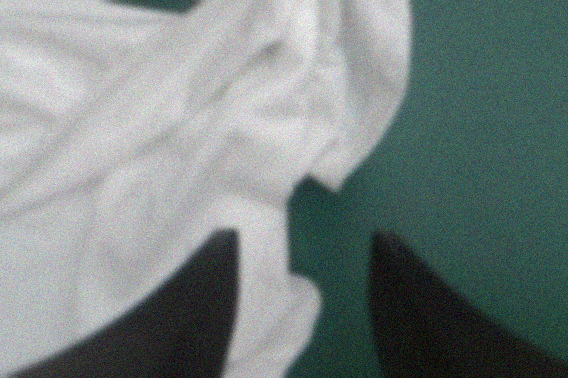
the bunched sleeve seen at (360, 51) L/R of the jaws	right
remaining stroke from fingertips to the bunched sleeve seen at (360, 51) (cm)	15.7
